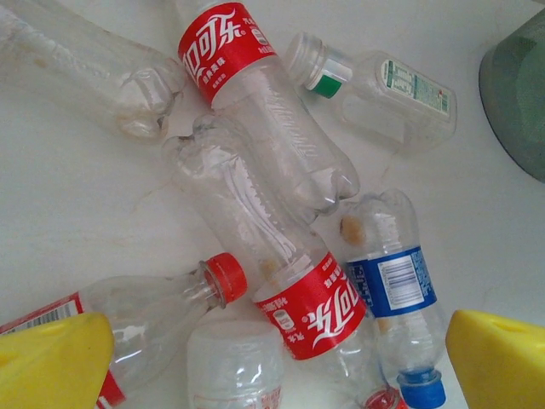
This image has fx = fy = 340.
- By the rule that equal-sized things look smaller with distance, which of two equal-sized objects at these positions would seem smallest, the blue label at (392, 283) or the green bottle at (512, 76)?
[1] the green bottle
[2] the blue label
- [1] the green bottle
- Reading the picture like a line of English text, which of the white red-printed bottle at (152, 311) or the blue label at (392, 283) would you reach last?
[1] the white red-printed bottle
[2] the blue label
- [2] the blue label
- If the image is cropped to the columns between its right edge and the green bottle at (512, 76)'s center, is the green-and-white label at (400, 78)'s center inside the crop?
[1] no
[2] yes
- [1] no
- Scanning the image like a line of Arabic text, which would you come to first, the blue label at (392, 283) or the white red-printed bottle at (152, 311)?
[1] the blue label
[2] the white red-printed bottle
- [1] the blue label
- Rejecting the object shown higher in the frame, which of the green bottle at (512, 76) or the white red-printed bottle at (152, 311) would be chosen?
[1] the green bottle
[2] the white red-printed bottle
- [2] the white red-printed bottle
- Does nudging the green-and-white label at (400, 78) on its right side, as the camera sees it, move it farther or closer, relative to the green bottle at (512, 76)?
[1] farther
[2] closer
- [1] farther
